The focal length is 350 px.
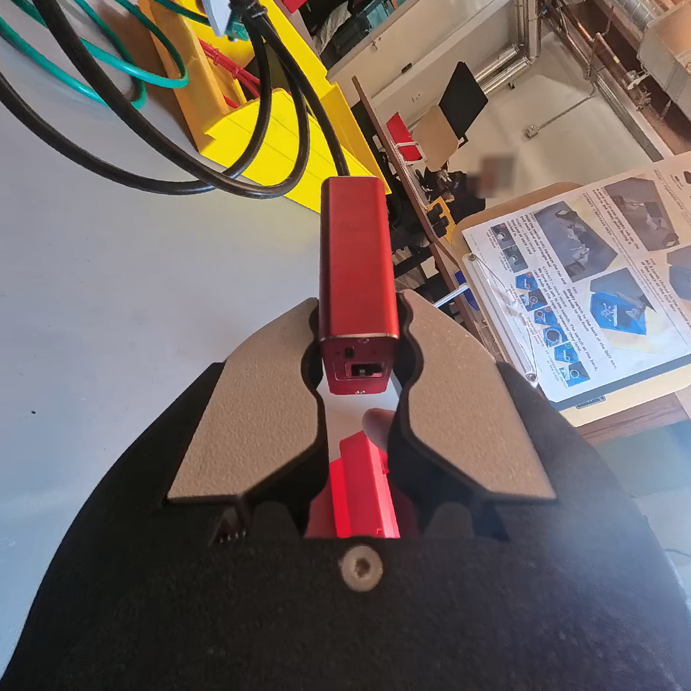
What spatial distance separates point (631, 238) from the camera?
1.586ft

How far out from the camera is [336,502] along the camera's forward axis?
0.888ft

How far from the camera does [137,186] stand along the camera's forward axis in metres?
0.140

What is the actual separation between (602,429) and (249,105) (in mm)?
2749

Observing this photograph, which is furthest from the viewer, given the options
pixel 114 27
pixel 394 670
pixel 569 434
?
pixel 114 27

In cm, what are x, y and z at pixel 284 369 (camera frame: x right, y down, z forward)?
(-1.5, 0.6, 9.3)

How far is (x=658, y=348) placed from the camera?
44.5cm

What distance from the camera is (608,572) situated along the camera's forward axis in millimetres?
53

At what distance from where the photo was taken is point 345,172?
160mm

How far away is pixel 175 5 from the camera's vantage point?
0.285 metres

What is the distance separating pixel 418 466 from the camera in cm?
7.1

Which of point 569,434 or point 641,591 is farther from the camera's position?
point 569,434

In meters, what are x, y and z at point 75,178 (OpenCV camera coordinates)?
(-0.159, -0.100, 0.209)

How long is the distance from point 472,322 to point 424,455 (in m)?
1.694

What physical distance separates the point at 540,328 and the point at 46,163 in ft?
1.736

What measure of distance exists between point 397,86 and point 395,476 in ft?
18.892

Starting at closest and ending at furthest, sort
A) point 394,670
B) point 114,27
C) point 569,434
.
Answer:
point 394,670, point 569,434, point 114,27

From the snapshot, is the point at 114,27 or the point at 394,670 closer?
the point at 394,670

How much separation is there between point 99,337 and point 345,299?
0.494 ft

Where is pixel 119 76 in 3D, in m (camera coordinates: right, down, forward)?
(-0.181, -0.218, 0.277)

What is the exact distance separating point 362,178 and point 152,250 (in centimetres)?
17.6

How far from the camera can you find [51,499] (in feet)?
0.480
